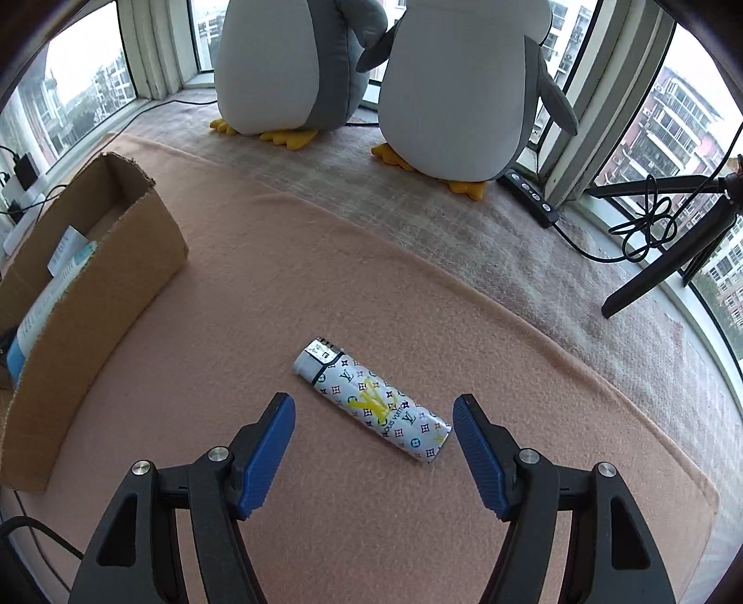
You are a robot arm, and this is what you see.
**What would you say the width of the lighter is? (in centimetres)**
approx. 2 cm

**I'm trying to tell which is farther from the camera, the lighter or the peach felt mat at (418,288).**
the peach felt mat

